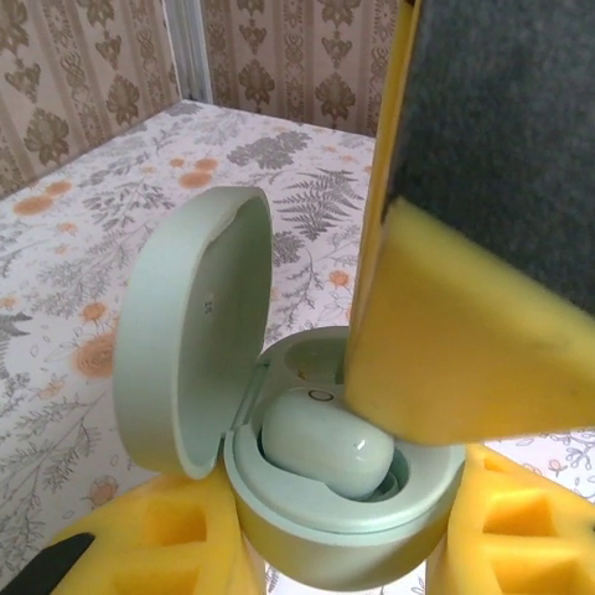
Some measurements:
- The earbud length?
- 2.1 cm
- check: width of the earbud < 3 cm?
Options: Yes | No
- Yes
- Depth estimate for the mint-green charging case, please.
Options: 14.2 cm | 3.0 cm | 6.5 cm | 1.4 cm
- 6.5 cm
